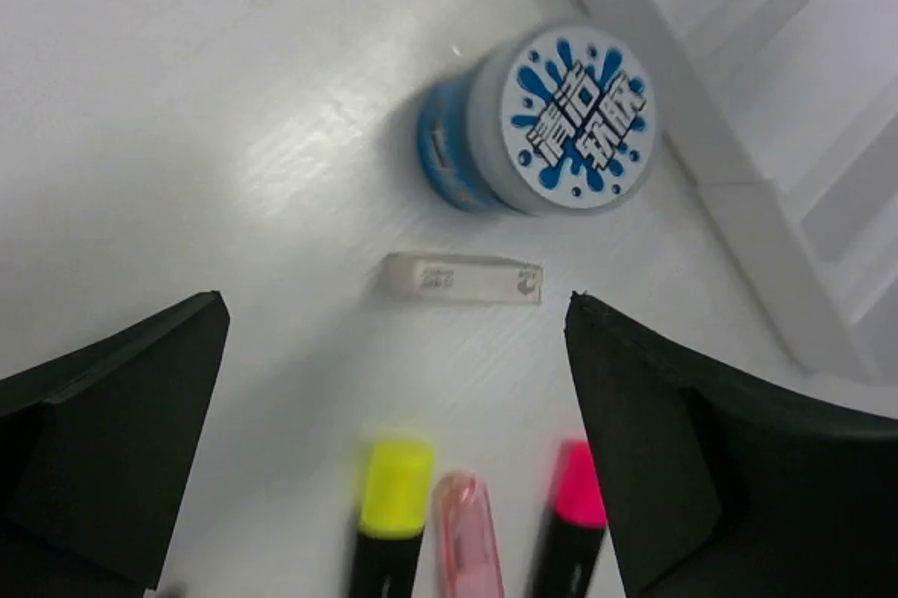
Q1. Trimming the image upward from its lower edge, which of the tiny beige block at (463, 277) or the pink stub is the first to be trimmed off?
A1. The pink stub.

Q2. Suppose the frame were flipped horizontally; would the pink-tipped marker at (576, 515) then be leftward of the yellow-tipped marker at (388, 507)?
A2. Yes.

